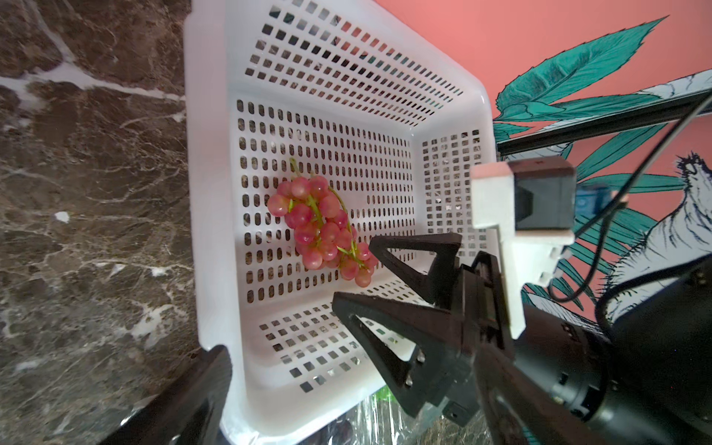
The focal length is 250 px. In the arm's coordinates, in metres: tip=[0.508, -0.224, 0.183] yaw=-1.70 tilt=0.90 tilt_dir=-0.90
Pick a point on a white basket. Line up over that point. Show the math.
White basket: at (208, 193)
Where the gripper would land: (227, 298)
Gap right in the picture ≈ -0.040 m
Gap up in the picture ≈ 0.062 m
Picture right, in the arm's axes = (cos(yaw), sin(yaw)) = (cos(-1.70), sin(-1.70)) = (-0.129, -0.992)
Picture up, in the arm's axes = (-sin(yaw), cos(yaw)) = (0.992, -0.129)
Move = gap right × picture right + gap up × picture up = -0.040 × (-0.129, -0.992) + 0.062 × (0.992, -0.129) = (0.067, 0.032) m
Target = tip + move = (0.508, -0.224) + (0.067, 0.032) = (0.575, -0.192) m
Distance to move = √(0.067² + 0.032²) = 0.074 m
Lined up already (within 0.02 m)? 0.074 ≥ 0.02, so no
